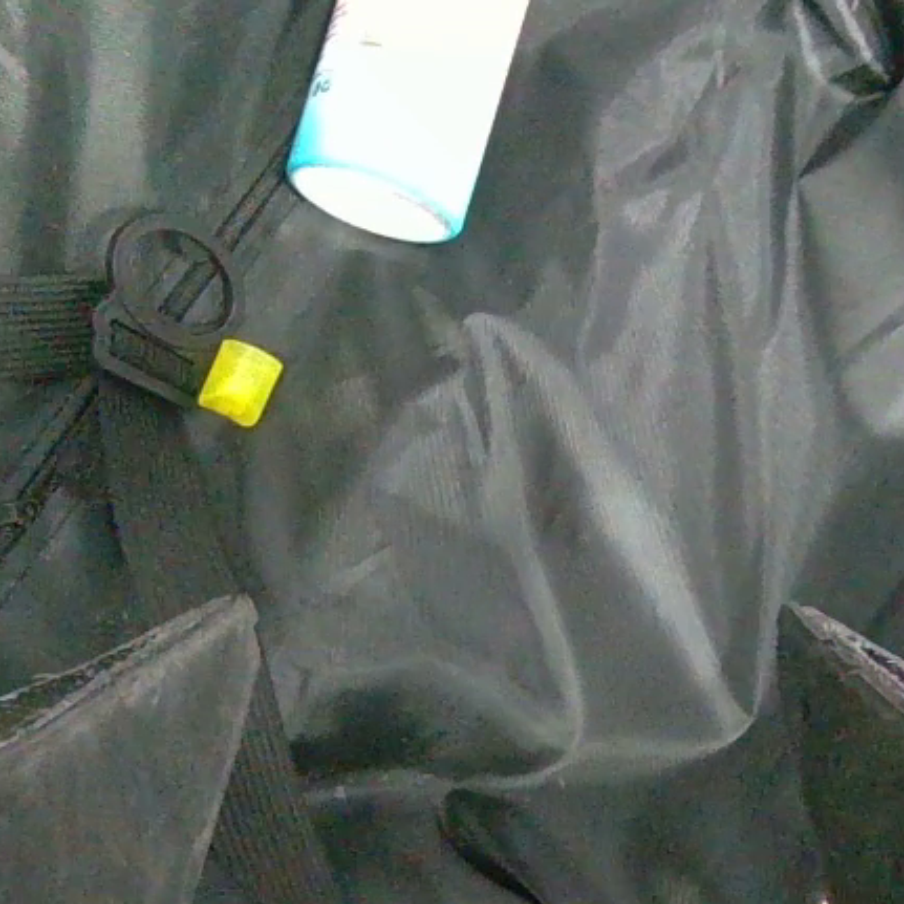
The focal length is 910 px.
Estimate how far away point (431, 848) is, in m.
0.23
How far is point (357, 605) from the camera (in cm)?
23.0
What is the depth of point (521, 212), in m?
0.25
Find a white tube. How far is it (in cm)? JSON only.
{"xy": [418, 53], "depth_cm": 21.2}
